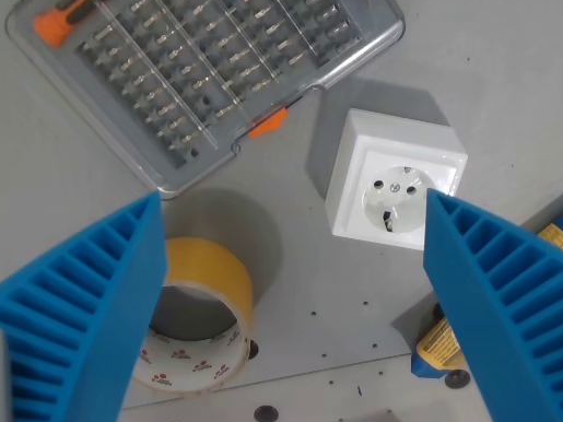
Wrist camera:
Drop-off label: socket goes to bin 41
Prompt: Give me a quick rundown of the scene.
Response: Two blue ribbed gripper fingers reach in from the left and right over a flat grey work surface. A clear-lidded case of bits is at the top, a white power socket is right of centre, and a roll of yellowish tape is at the lower left. Some blue-and-yellow items are partly visible along the right side.

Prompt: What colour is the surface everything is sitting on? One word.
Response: Grey

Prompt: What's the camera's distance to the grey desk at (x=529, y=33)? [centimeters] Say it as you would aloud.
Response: thirty-seven centimetres

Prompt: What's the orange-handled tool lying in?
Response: the clear-lidded bit case

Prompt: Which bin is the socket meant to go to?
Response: bin 41

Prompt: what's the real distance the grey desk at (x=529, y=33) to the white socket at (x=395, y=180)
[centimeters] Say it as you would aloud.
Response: eleven centimetres

